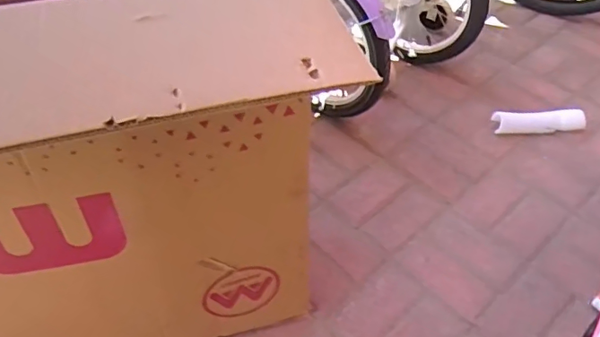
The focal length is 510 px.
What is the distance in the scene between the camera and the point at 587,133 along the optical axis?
48.97 inches

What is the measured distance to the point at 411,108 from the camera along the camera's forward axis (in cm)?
127.5

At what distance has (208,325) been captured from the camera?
0.838 m

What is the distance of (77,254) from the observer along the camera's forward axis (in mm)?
628

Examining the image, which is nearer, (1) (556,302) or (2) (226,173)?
(2) (226,173)

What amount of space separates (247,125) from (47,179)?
0.218 metres

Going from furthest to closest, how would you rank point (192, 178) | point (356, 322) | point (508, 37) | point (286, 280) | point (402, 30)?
1. point (508, 37)
2. point (402, 30)
3. point (356, 322)
4. point (286, 280)
5. point (192, 178)

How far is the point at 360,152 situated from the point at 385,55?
0.243 metres

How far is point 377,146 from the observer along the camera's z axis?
1216 millimetres

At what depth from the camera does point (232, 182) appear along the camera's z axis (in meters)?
0.646

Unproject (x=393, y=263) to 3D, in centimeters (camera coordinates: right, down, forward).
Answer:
(18.4, 18.9, 101.2)

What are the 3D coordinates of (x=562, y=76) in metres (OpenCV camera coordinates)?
(0.712, -0.249, 1.389)

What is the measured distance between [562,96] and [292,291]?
942mm

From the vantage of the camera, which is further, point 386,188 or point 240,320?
point 386,188

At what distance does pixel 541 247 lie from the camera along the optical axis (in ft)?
3.413

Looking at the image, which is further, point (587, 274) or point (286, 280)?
point (587, 274)

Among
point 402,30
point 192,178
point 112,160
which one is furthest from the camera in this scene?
point 402,30

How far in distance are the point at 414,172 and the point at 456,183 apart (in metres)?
0.095

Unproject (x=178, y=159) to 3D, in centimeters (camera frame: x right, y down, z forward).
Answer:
(-13.9, -1.1, 58.7)

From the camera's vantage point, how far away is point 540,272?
1000mm

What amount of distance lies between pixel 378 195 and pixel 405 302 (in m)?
0.241

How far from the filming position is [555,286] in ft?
3.222

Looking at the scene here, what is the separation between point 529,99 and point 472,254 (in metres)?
0.516
